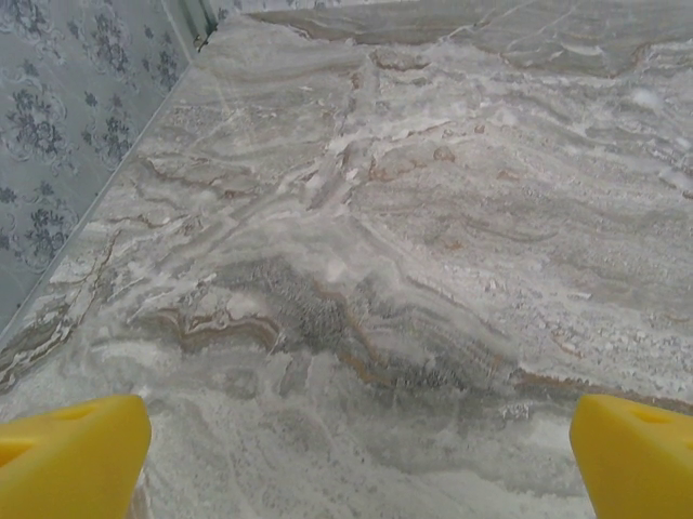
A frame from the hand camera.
Operator: does point 187,149 sit further than 430 millimetres away from the lens
A: No B: Yes
Robot: A
Operator: How far is point 567,253 from where the picture was taken?
A: 220 millimetres B: 480 millimetres
Robot: A
Operator: Compute the depth of point 280,399 in camera coordinates.
A: 197 millimetres B: 331 millimetres C: 557 millimetres
Robot: A
Operator: Which one is more distant from the lens: point 155,229 or point 343,345?
A: point 155,229 B: point 343,345
Robot: A
Operator: Report the point-to-point distance between point 343,345 and point 567,253.
A: 126 millimetres B: 83 millimetres
Robot: A
Operator: How far is point 375,260 located from point 155,229?
A: 148 millimetres B: 638 millimetres C: 71 millimetres D: 307 millimetres
Robot: A
Operator: Where along the depth axis is point 375,260, counting from the camera?
A: 493 millimetres B: 54 millimetres C: 113 millimetres D: 236 millimetres
Robot: D
Operator: How far back from the lens is point 286,224?
A: 486 millimetres B: 261 millimetres C: 903 millimetres
Robot: B
